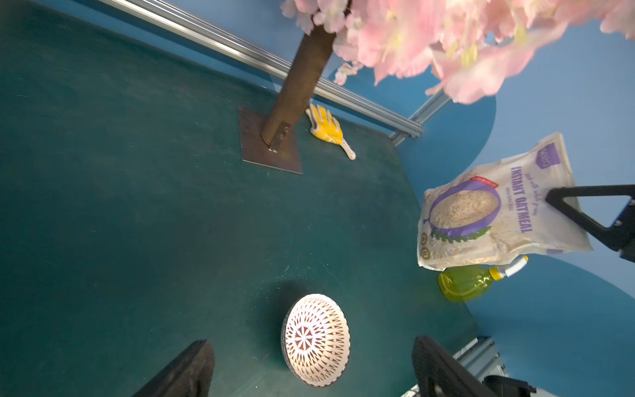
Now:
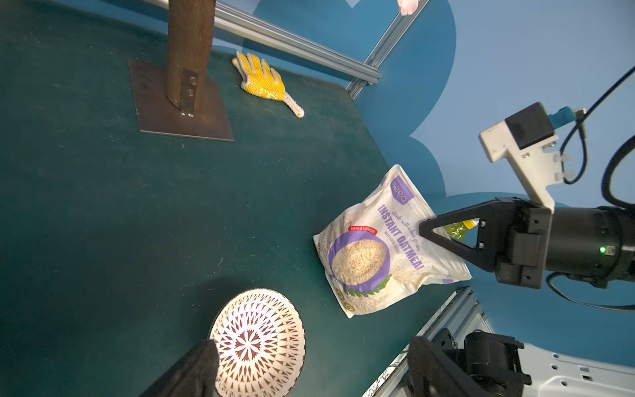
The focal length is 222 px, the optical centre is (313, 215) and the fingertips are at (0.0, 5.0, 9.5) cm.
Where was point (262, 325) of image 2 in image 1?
[314, 325]
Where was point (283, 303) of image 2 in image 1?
[335, 310]
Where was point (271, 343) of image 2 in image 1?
[320, 341]
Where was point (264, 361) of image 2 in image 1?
[314, 354]
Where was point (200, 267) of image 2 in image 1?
[273, 270]
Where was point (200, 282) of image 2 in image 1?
[272, 281]
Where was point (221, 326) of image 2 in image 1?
[289, 317]
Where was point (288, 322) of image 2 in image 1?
[336, 326]
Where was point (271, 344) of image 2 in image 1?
[320, 342]
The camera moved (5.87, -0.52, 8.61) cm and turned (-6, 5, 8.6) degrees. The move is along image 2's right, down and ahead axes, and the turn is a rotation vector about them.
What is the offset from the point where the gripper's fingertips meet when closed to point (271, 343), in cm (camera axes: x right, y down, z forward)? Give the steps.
Same point in image 1: (320, 341)
Lens distortion: small
With the camera's turn undone = (320, 341) rotated by (6, -5, -8.6) degrees = (317, 311)
Parallax in x = 317 − 271 = 46 px
Pixels from centre = 317 − 313 = 4 px
Depth = (focal length × move right − pixels from centre × move ahead) / parallax = (222 × 5.87 − 4 × 8.61) / 46 = (1303.14 − 34.44) / 46 = 1268.7 / 46 = 27.6 cm
Right of the camera ≈ -5.2 cm
Down from the camera ≈ 14.8 cm
From the fingertips = (right, down, depth) − fingertips = (-5.2, 14.8, 27.6) − (0.0, 5.0, 9.5) = (-5.2, 9.8, 18.1) cm
Between the fingers? no
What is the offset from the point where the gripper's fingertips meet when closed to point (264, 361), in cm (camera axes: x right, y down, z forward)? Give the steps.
Same point in image 1: (314, 354)
Lens distortion: small
With the camera's turn undone = (314, 354) rotated by (6, -5, -8.6) degrees = (313, 323)
Parallax in x = 313 − 264 = 49 px
Pixels from centre = 313 − 313 = 0 px
Depth = (focal length × move right − pixels from centre × move ahead) / parallax = (222 × 5.87 − 0 × 8.61) / 49 = (1303.14 − 0) / 49 = 1303.14 / 49 = 26.6 cm
Right of the camera ≈ -5.8 cm
Down from the camera ≈ 16.3 cm
From the fingertips = (right, down, depth) − fingertips = (-5.8, 16.3, 26.6) − (0.0, 5.0, 9.5) = (-5.8, 11.3, 17.1) cm
Between the fingers? no
